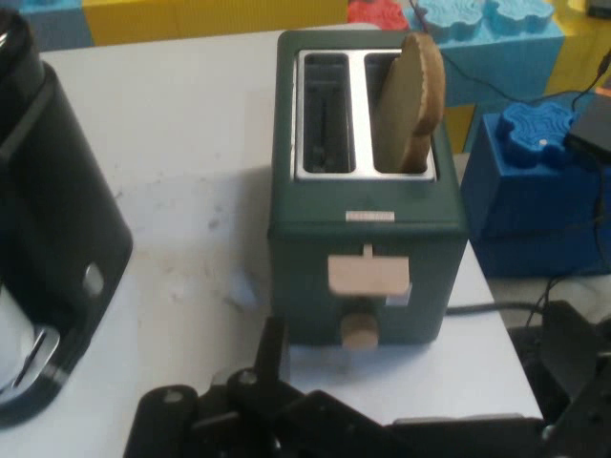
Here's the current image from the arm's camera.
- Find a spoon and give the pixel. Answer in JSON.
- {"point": null}
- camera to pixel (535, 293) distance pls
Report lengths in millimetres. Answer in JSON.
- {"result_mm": 1131}
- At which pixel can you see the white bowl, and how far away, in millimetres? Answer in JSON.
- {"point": null, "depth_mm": null}
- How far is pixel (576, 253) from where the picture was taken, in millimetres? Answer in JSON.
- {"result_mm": 1084}
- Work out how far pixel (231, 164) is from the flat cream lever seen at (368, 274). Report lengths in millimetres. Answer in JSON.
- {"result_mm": 290}
